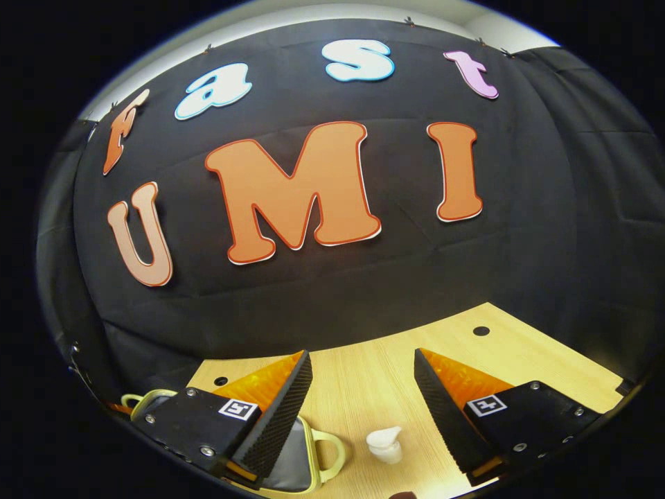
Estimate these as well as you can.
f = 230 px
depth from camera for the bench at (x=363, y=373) Depth: 48.5 cm.
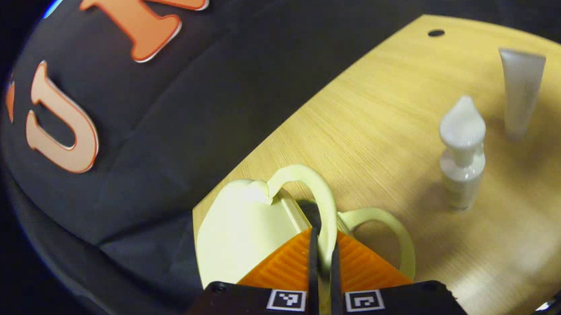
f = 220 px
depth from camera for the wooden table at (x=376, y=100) Depth: 37.8 cm.
